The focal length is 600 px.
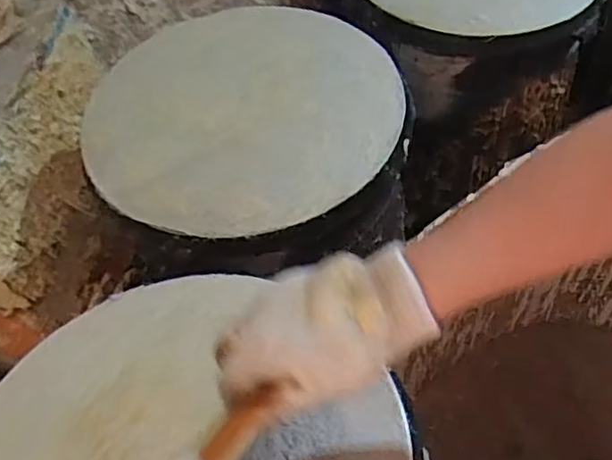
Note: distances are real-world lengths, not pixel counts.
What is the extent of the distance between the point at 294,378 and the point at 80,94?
80.5 centimetres

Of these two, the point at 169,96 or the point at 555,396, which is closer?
the point at 169,96

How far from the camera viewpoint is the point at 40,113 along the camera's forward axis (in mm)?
934

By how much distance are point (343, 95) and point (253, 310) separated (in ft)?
1.559

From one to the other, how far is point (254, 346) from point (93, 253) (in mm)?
737

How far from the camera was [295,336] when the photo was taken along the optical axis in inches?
13.87

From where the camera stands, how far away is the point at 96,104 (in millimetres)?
796

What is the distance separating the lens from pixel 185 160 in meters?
0.734

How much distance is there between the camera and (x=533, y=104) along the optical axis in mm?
935

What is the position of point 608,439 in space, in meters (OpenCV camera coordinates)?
(0.686, 0.478, 1.243)

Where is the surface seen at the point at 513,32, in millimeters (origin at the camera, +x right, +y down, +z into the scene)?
(292, -278, 808)

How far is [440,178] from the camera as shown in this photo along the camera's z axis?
42.65 inches

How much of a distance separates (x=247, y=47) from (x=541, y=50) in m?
0.419

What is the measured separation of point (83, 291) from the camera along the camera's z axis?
1036mm

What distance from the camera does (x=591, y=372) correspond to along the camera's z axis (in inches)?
52.45

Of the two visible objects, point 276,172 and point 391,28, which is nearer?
point 276,172

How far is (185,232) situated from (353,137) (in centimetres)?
22.5

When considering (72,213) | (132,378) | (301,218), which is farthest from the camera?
(72,213)

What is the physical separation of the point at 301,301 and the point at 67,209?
0.713 m

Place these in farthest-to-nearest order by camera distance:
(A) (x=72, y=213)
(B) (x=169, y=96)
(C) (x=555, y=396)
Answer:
(C) (x=555, y=396) → (A) (x=72, y=213) → (B) (x=169, y=96)

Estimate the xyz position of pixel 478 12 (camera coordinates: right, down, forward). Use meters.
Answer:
(0.250, -0.312, 0.838)

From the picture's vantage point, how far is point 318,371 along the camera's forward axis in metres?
0.358

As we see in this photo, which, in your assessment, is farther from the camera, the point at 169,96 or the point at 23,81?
the point at 23,81
